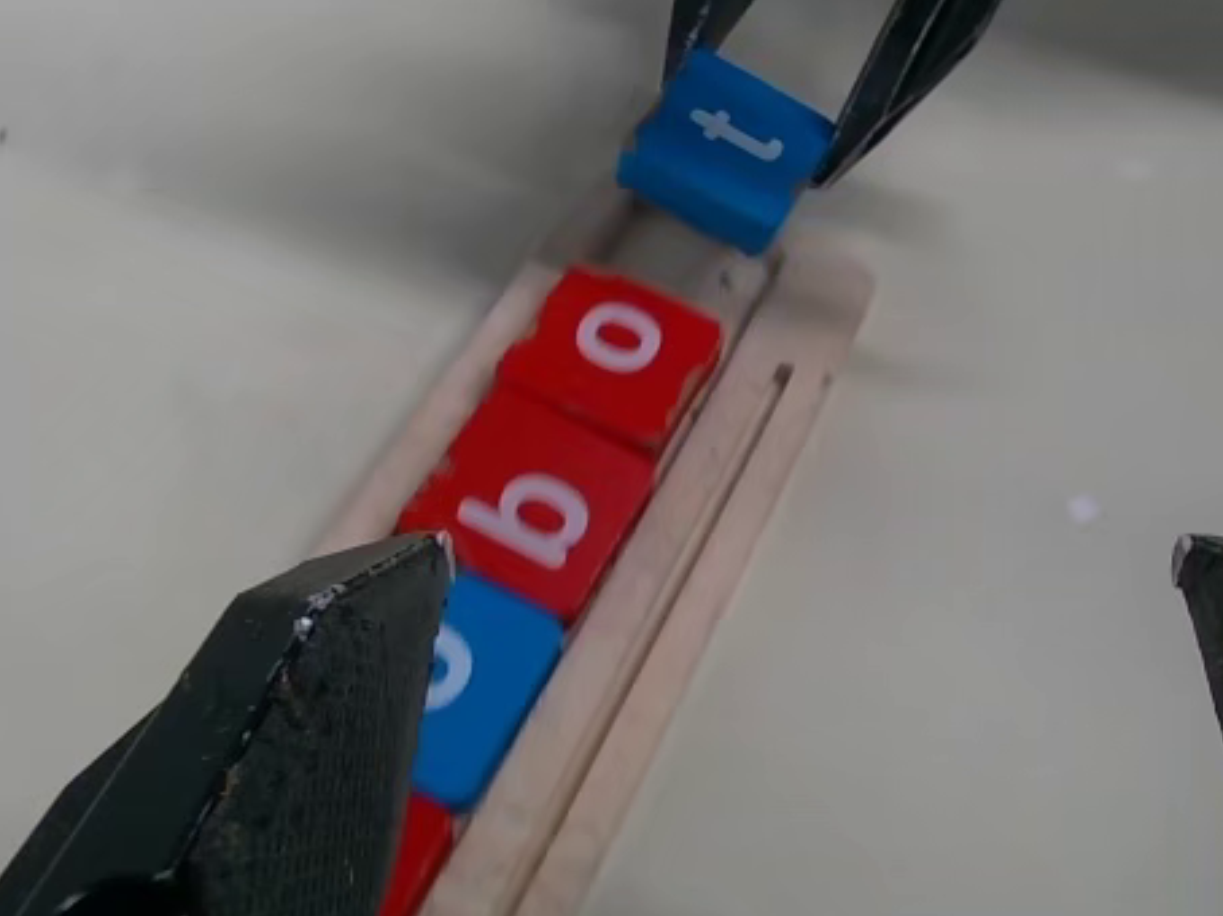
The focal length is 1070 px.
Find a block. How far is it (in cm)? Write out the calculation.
Position in the image: (728, 152)
Edges: (656, 112), (796, 193)
Span in the image = sqrt((796 - 656)**2 + (193 - 112)**2) = 162 px
Real span ~ 2.9 cm
Distance = focal length * real span / span in the image = 1070 * 2.9 / 162 = 19.2 cm
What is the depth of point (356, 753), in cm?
7.9
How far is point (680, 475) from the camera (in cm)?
17.6
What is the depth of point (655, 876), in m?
0.146
